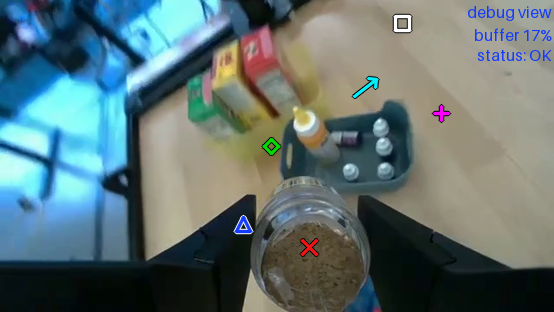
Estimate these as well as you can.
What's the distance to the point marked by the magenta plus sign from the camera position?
14 in
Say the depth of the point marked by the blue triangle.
3 in
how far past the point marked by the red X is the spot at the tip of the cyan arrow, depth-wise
13 in
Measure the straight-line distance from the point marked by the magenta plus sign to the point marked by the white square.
7 in
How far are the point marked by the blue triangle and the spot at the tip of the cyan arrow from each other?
16 in
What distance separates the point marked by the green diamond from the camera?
17 in
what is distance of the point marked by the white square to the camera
17 in
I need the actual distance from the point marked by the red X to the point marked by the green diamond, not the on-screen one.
14 in
